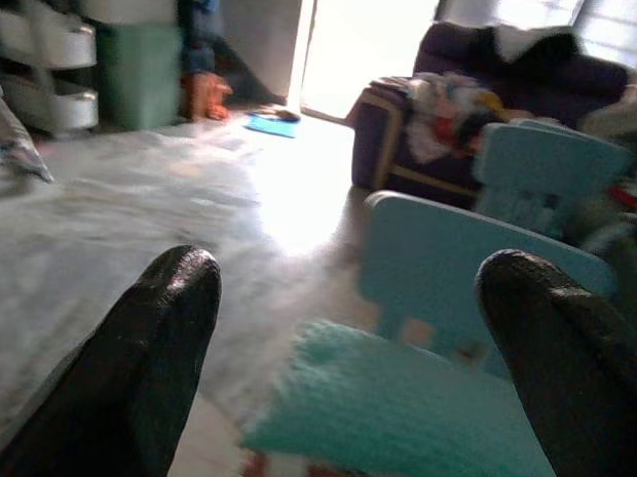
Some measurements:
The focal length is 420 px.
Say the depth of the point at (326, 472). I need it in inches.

20 inches, roughly.

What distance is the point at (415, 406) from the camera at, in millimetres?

It's roughly 549 millimetres from the lens.

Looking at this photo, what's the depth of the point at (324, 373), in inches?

23 inches, roughly.

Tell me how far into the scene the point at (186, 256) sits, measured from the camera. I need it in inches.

4 inches, roughly.

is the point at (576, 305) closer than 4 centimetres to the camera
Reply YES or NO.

NO

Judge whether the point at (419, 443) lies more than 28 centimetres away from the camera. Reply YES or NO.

YES

